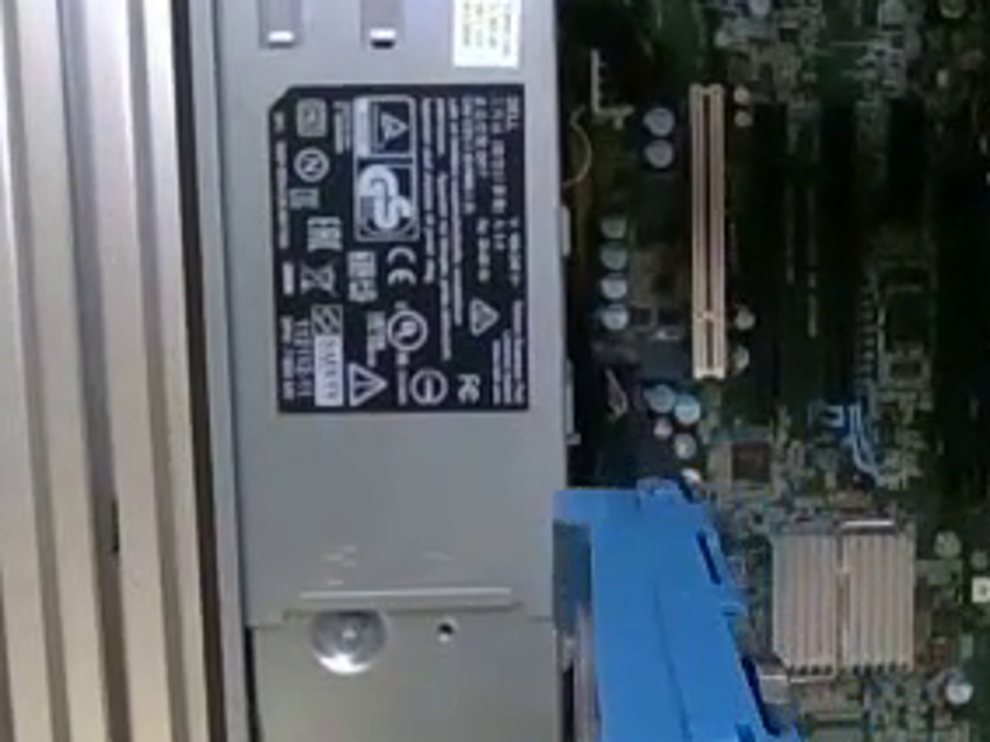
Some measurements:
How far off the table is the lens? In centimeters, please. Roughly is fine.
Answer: 45 cm
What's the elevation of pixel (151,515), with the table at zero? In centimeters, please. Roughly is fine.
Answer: 0 cm
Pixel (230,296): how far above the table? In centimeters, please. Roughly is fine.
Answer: 17 cm
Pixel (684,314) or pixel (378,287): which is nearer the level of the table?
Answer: pixel (684,314)
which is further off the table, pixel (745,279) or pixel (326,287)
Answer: pixel (326,287)
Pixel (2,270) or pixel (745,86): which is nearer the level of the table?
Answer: pixel (2,270)
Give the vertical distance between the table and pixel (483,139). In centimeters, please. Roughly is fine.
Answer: 17 cm
